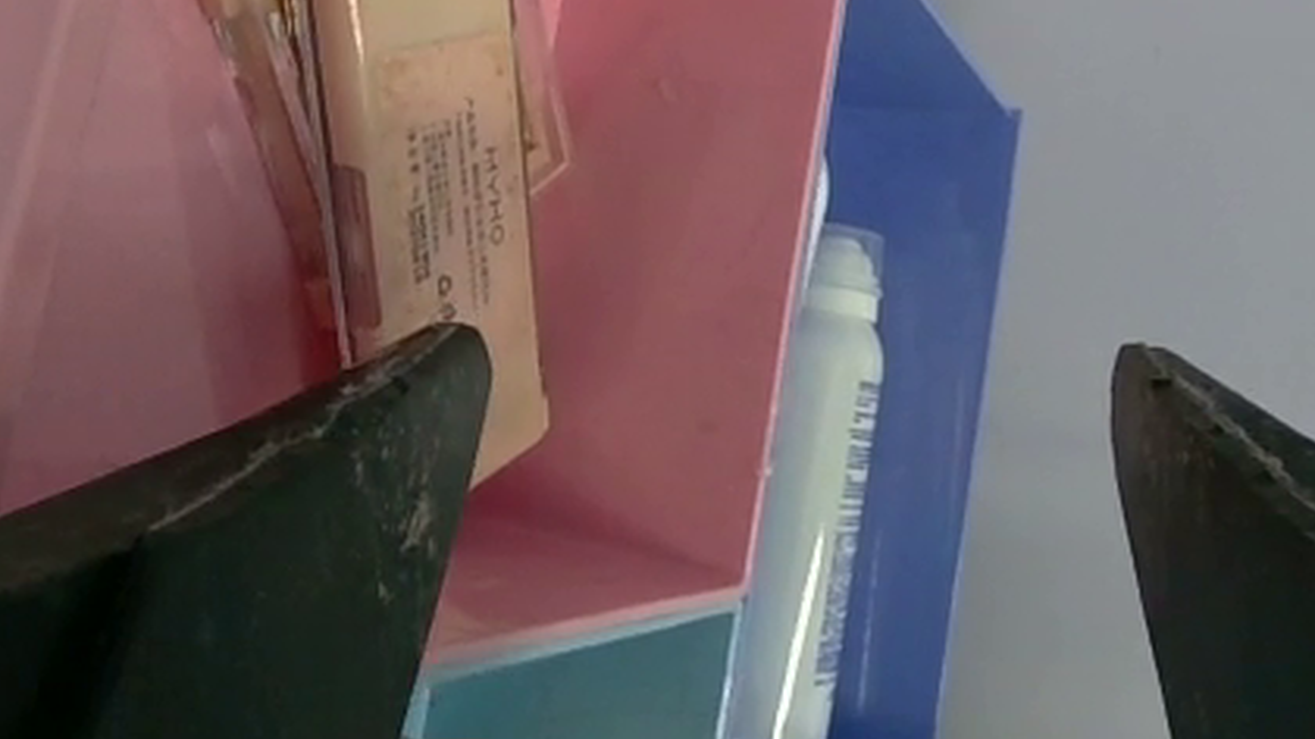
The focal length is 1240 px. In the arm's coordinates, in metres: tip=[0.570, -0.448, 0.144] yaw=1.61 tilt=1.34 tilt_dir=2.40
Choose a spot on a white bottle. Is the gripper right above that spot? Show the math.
White bottle: pixel (828, 402)
Where the gripper would land: (122, 303)
Gap right in the picture ~ 0.208 m
Gap up in the picture ~ -0.063 m
Picture right, in the arm's axes = (cos(yaw), sin(yaw)) = (cos(1.61), sin(1.61)) = (-0.039, 0.999)
Picture up, in the arm's axes = (-sin(yaw), cos(yaw)) = (-0.999, -0.039)
Move = gap right * picture right + gap up * picture up = 0.208 * (-0.039, 0.999) + (-0.063) * (-0.999, -0.039) = (0.055, 0.210) m
Target = tip + move = (0.570, -0.448) + (0.055, 0.210) = (0.625, -0.238) m
Distance to move = sqrt(0.055**2 + 0.210**2) = 0.217 m
Lined up (within 0.02 m)? 0.217 >= 0.02, so no
